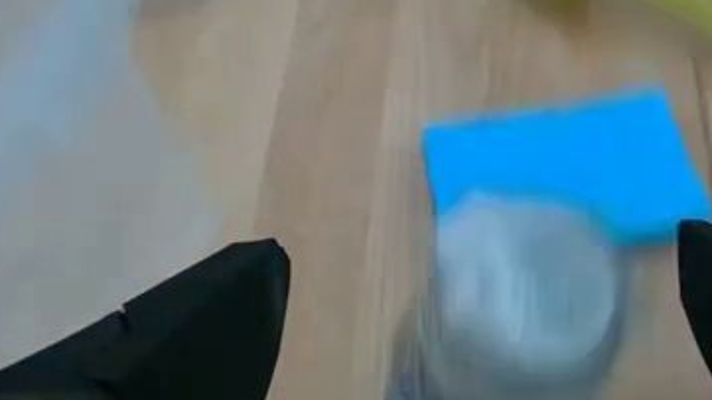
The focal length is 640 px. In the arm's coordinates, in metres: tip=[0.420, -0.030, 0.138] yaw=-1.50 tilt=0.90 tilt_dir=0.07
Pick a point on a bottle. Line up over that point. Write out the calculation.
Bottle: pixel (511, 332)
Going straight down, the gripper lands at: (476, 246)
Gap right in the picture ~ 0.003 m
Gap up in the picture ~ -0.020 m
Picture right, in the arm's axes = (cos(yaw), sin(yaw)) = (cos(-1.50), sin(-1.50)) = (0.071, -0.997)
Picture up, in the arm's axes = (-sin(yaw), cos(yaw)) = (0.997, 0.071)
Move = gap right * picture right + gap up * picture up = 0.003 * (0.071, -0.997) + (-0.020) * (0.997, 0.071) = (-0.020, -0.004) m
Goal = tip + move = (0.420, -0.030) + (-0.020, -0.004) = (0.400, -0.034) m
Length of the move = sqrt((-0.020)**2 + (-0.004)**2) = 0.02040 m
Lined up before moving (within 0.02 m)? 0.02040 >= 0.02, so no
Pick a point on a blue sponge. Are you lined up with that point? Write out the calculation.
Blue sponge: pixel (594, 156)
Going straight down, the gripper lands at: (476, 246)
Gap right in the picture ~ 0.059 m
Gap up in the picture ~ 0.085 m
Picture right, in the arm's axes = (cos(yaw), sin(yaw)) = (cos(-1.50), sin(-1.50)) = (0.071, -0.997)
Picture up, in the arm's axes = (-sin(yaw), cos(yaw)) = (0.997, 0.071)
Move = gap right * picture right + gap up * picture up = 0.059 * (0.071, -0.997) + 0.085 * (0.997, 0.071) = (0.089, -0.053) m
Goal = tip + move = (0.420, -0.030) + (0.089, -0.053) = (0.509, -0.083) m
Length of the move = sqrt(0.089**2 + (-0.053)**2) = 0.104 m
Lined up (within 0.02 m)? 0.104 >= 0.02, so no
